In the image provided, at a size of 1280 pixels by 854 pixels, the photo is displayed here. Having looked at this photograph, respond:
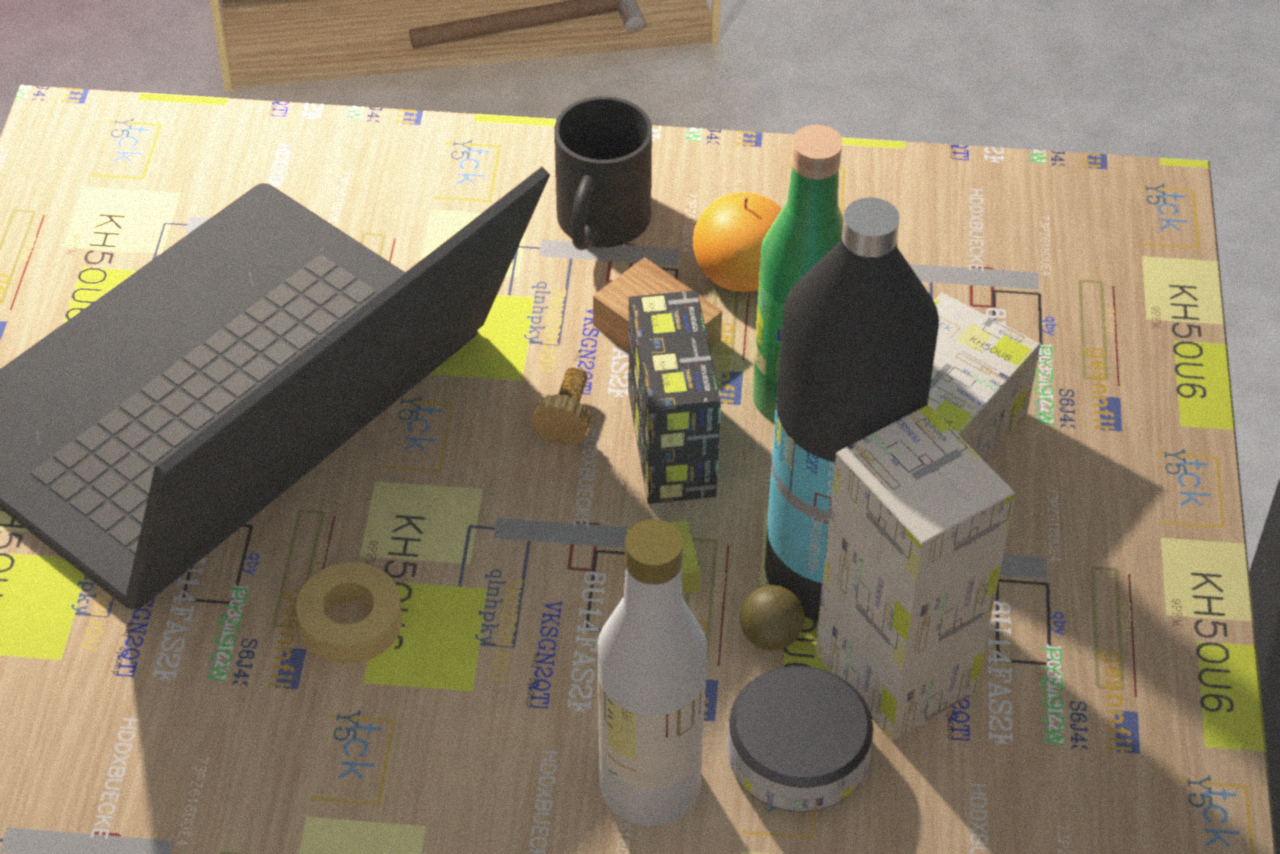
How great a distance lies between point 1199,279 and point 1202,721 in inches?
14.81

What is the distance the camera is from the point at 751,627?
1.470 meters

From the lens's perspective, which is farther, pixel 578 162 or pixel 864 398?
pixel 578 162

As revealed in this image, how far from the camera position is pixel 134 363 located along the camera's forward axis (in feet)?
5.347

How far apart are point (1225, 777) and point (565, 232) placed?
1.990 feet

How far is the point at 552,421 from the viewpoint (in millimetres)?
1584

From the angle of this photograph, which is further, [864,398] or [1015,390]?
[1015,390]

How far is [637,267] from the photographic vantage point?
5.468 ft

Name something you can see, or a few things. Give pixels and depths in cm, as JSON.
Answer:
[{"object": "mug", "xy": [603, 186], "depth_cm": 167.5}, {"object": "can", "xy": [799, 738], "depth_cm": 140.9}]

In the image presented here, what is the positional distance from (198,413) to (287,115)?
309mm

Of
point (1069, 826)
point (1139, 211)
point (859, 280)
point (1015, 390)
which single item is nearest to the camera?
point (859, 280)

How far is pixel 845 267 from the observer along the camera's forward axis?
51.69 inches

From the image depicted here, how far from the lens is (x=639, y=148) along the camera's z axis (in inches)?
65.68

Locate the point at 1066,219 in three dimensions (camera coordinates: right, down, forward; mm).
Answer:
(308, -150, 1742)

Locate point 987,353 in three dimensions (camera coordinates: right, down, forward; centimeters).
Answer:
(22.5, -4.8, 156.2)

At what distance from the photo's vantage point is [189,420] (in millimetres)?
1596

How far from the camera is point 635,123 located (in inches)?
67.17

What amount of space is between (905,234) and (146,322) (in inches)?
21.19
